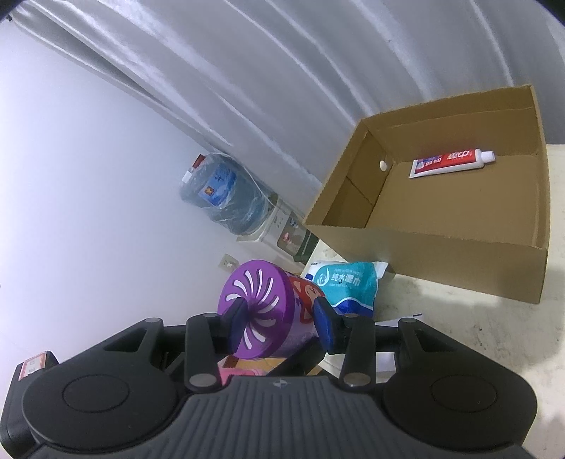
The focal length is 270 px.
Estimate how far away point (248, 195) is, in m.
1.227
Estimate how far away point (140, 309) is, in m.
1.179
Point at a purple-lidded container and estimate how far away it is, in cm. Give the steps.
Position in the image: (279, 298)
Edges: (259, 358), (277, 266)
Span in the image = √((277 - 259)² + (358 - 266)²) = 94 px
Physical span ≈ 4.7 cm
Depth = focal length · physical span / span in the image = 270 · 4.7 / 94 = 13.5 cm
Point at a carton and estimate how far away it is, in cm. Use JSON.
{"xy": [475, 230], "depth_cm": 29.8}
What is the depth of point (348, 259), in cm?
43.5
